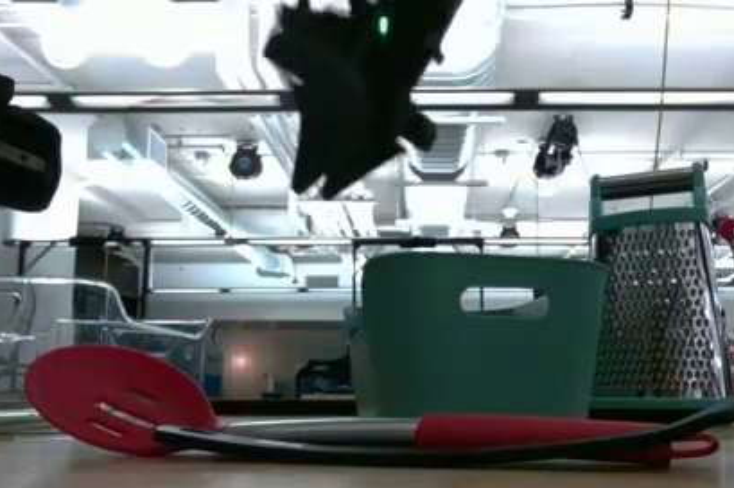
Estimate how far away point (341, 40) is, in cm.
42.1
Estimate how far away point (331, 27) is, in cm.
42.5
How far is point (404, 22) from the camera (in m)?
0.41
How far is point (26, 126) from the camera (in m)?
0.40
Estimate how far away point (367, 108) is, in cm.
45.2
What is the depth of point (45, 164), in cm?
39.6
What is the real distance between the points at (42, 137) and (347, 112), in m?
0.21
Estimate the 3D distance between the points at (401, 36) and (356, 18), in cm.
3.9
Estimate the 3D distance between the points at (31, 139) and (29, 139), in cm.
0.1
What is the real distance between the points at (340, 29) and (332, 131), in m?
0.07
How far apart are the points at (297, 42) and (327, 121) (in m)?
0.07
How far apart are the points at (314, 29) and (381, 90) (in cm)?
6.8
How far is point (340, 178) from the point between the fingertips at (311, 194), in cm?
3.0
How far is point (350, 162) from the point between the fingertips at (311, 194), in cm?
4.3
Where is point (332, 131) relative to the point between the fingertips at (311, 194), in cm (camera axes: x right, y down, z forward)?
2.6, -3.4, -5.2
